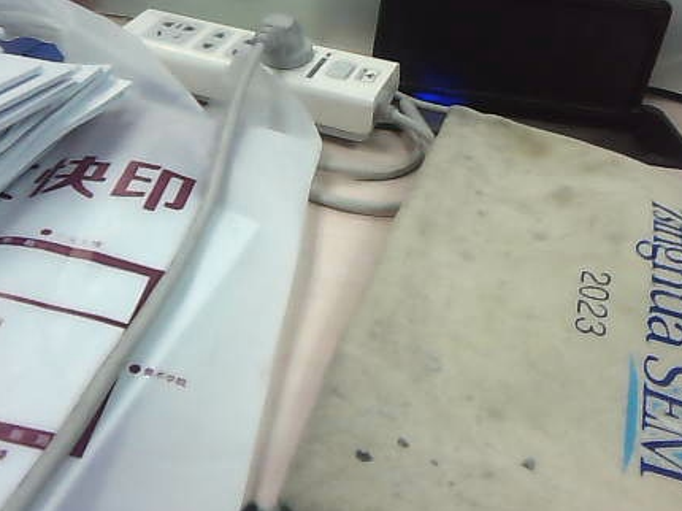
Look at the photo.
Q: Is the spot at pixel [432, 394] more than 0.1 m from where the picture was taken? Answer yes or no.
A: Yes
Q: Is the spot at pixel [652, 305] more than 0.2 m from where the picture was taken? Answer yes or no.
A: Yes
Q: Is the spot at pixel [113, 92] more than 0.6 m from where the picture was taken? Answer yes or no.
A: No
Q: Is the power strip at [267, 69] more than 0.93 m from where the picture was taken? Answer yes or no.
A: No
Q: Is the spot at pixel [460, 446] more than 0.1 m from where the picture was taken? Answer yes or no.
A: Yes
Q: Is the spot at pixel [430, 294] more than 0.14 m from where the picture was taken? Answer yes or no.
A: Yes
